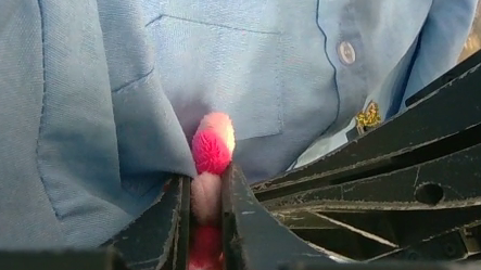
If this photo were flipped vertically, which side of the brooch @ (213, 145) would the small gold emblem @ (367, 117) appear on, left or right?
right
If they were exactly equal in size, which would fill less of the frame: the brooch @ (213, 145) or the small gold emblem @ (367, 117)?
the small gold emblem
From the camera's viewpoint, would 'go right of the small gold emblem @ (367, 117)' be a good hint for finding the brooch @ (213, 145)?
no
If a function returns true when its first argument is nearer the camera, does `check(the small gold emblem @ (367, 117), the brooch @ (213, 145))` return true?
no
